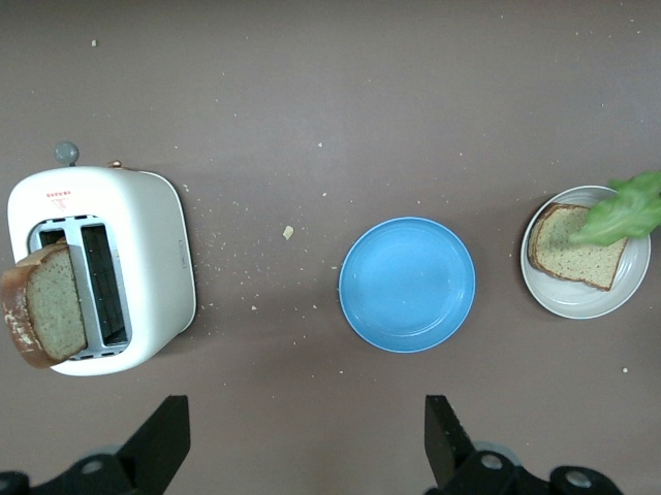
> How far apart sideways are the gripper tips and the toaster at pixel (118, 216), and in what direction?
8.3in to the left
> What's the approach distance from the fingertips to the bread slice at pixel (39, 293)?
7.7in
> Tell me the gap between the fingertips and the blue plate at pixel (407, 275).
17.6in
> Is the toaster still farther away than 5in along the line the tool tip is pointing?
Yes
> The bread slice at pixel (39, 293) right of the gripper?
No
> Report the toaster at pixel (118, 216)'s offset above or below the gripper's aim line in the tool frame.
3.1in up
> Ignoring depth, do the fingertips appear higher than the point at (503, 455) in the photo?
Yes
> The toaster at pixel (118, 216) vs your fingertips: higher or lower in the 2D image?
Higher
